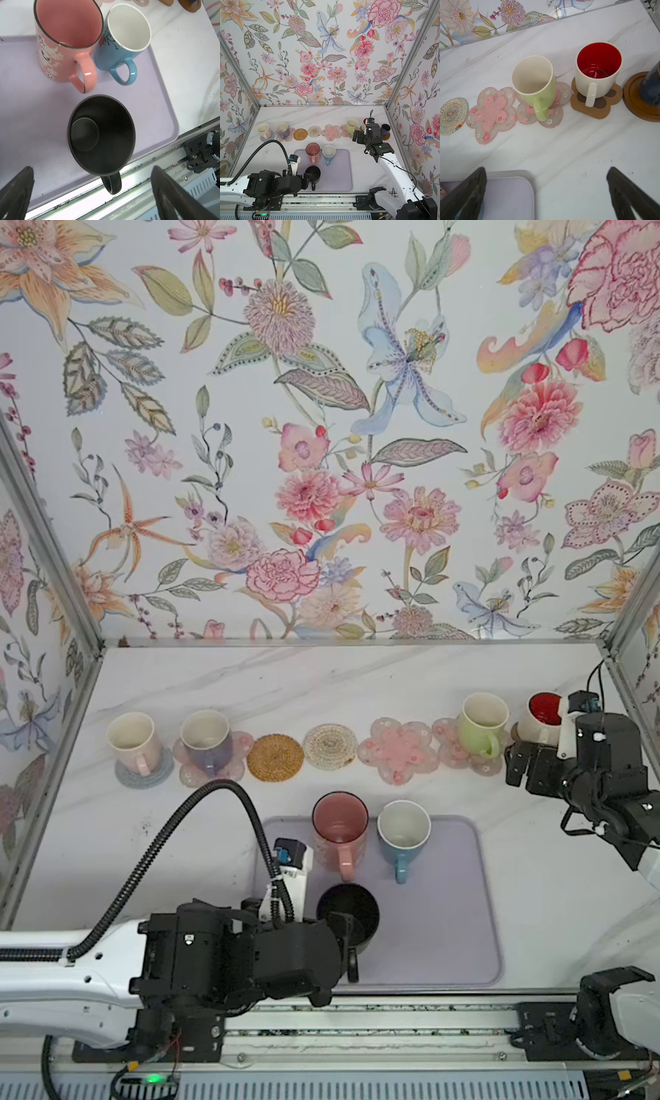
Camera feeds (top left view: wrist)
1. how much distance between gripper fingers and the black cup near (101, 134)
153 millimetres.
